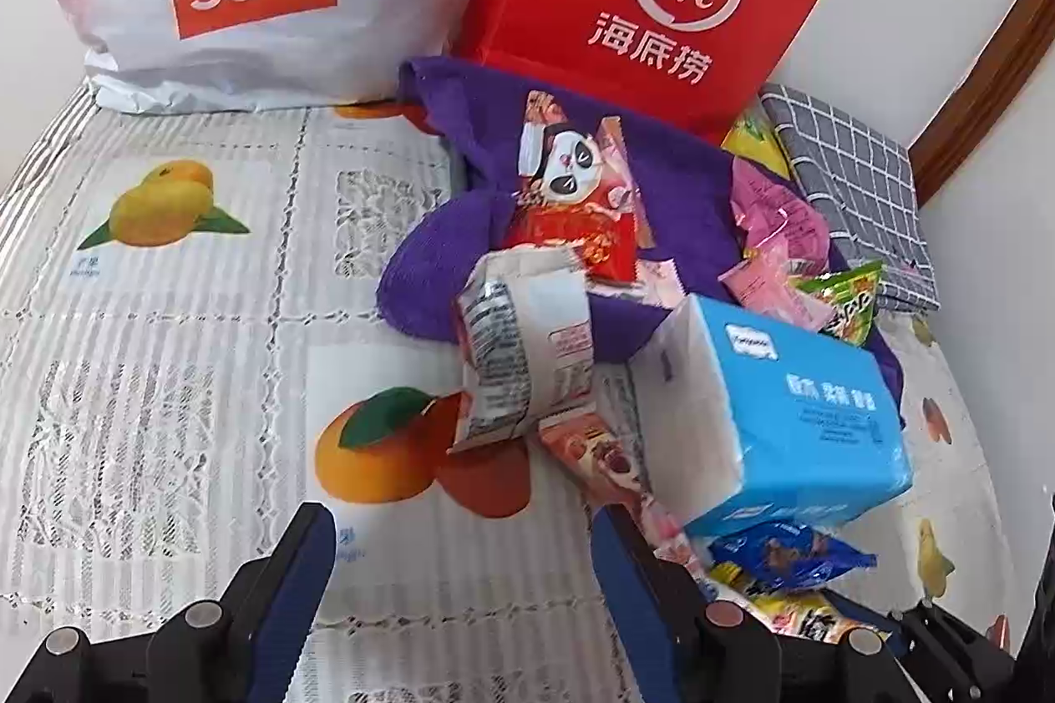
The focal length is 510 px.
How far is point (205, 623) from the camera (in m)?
0.07
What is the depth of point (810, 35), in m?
0.36
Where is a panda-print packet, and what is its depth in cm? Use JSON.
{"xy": [573, 179], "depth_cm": 24.4}
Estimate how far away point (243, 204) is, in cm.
22.8
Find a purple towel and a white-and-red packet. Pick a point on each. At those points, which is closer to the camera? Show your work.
Purple towel: pixel (439, 270), depth ≈ 19.9 cm
White-and-red packet: pixel (523, 354), depth ≈ 17.9 cm
Compare the depths: 17.9 < 19.9
Answer: white-and-red packet
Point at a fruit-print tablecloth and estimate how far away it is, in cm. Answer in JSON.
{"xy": [139, 404], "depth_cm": 16.6}
